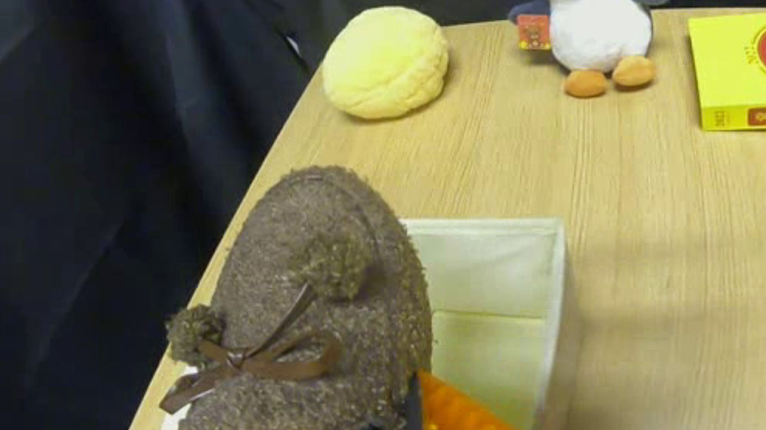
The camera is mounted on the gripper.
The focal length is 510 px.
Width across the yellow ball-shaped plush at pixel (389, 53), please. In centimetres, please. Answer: 14.9 cm
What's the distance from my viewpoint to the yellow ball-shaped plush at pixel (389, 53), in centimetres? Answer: 57.9 cm
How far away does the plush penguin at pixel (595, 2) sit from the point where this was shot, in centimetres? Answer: 49.0 cm
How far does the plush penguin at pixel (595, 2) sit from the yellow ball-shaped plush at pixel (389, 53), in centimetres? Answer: 24.5 cm
